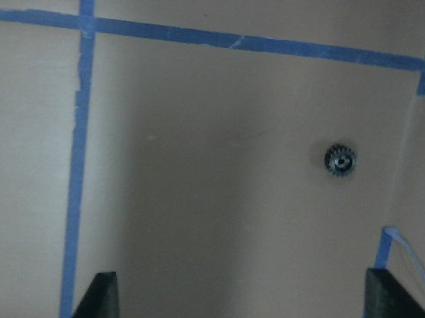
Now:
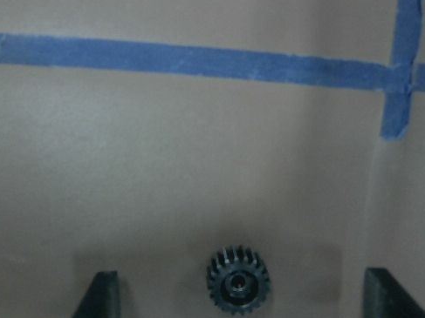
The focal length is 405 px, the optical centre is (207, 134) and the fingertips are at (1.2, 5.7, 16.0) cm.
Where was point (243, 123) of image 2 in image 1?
[350, 85]
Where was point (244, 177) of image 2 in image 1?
[347, 111]
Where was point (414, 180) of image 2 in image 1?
out of view
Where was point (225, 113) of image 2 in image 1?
[342, 80]
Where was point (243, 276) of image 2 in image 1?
[343, 159]
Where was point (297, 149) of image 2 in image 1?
[374, 99]
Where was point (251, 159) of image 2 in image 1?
[352, 103]
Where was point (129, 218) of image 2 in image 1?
[290, 128]
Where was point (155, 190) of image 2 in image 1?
[304, 115]
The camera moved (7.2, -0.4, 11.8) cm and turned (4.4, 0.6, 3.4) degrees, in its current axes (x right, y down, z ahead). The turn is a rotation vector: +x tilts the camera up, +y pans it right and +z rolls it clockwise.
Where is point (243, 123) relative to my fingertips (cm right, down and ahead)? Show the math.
Match in image 1: (350, 85)
Lens distortion: small
Corrected for the turn = (350, 85) rotated by (-4.4, -0.6, -3.4) degrees = (342, 108)
Shift in x = 342 - 243 = 99 px
Pixels from centre = 342 - 207 = 135 px
Depth = (focal length * move right - pixels from centre * move ahead) / shift = (405 * 7.2 - 135 * 11.8) / 99 = (2916 - 1593) / 99 = 1323 / 99 = 13.4 cm
Right of the camera = (x - centre x) * depth / focal length = (243 - 207) * 13.4 / 405 = 1.2 cm
Down from the camera = (y - centre y) * depth / focal length = (123 - 134) * 13.4 / 405 = -0.4 cm
From the fingertips = (right, down, depth) - fingertips = (1.2, -0.4, 13.4) - (1.2, 5.7, 16.0) = (0.0, -6.1, -2.6) cm
If I closed now, would that point be between the fingertips? no
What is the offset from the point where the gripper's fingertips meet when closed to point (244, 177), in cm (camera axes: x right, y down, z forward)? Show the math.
Match in image 1: (347, 111)
Lens distortion: small
Corrected for the turn = (347, 111) rotated by (-4.4, -0.6, -3.4) degrees = (341, 134)
Shift in x = 341 - 244 = 97 px
Pixels from centre = 341 - 207 = 134 px
Depth = (focal length * move right - pixels from centre * move ahead) / shift = (405 * 7.2 - 134 * 11.8) / 97 = (2916 - 1581.2) / 97 = 1334.8 / 97 = 13.8 cm
Right of the camera = (x - centre x) * depth / focal length = (244 - 207) * 13.8 / 405 = 1.3 cm
Down from the camera = (y - centre y) * depth / focal length = (177 - 134) * 13.8 / 405 = 1.5 cm
From the fingertips = (right, down, depth) - fingertips = (1.3, 1.5, 13.8) - (1.2, 5.7, 16.0) = (0.1, -4.2, -2.2) cm
If I closed now, would that point be between the fingertips? no
